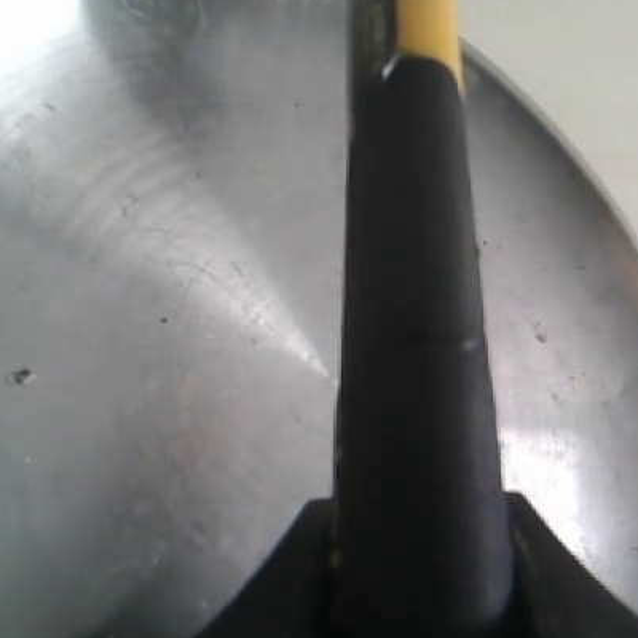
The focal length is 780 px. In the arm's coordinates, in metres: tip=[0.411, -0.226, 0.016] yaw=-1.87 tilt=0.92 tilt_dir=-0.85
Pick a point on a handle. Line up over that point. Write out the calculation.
Handle: pixel (417, 359)
Where the gripper would land: (304, 570)
Offset right in the image ≈ -0.020 m (measured in the arm's xy plane; from this camera angle, the point appears right of the landing spot)
Offset up in the image ≈ 0.018 m
Image right, in the arm's axes = (cos(yaw), sin(yaw)) = (cos(-1.87), sin(-1.87)) = (-0.295, -0.956)
Image up, in the arm's axes = (-sin(yaw), cos(yaw)) = (0.956, -0.295)
Move = offset right * image right + offset up * image up = -0.020 * (-0.295, -0.956) + 0.018 * (0.956, -0.295) = (0.023, 0.014) m
Target = tip + move = (0.411, -0.226) + (0.023, 0.014) = (0.434, -0.212) m
Length of the move = sqrt(0.023^2 + 0.014^2) = 0.027 m
Lined up already (within 0.02 m)? 0.027 >= 0.02, so no
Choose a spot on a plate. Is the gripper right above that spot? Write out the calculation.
Plate: pixel (136, 393)
Where the gripper would land: (304, 570)
Offset right in the image ≈ -0.034 m
Offset up in the image ≈ 0.029 m
Image right, in the arm's axes = (cos(yaw), sin(yaw)) = (cos(-1.87), sin(-1.87)) = (-0.295, -0.956)
Image up, in the arm's axes = (-sin(yaw), cos(yaw)) = (0.956, -0.295)
Move = offset right * image right + offset up * image up = -0.034 * (-0.295, -0.956) + 0.029 * (0.956, -0.295) = (0.038, 0.024) m
Target = tip + move = (0.411, -0.226) + (0.038, 0.024) = (0.449, -0.202) m
Length of the move = sqrt(0.038^2 + 0.024^2) = 0.045 m
Lined up (within 0.02 m)? 0.045 >= 0.02, so no
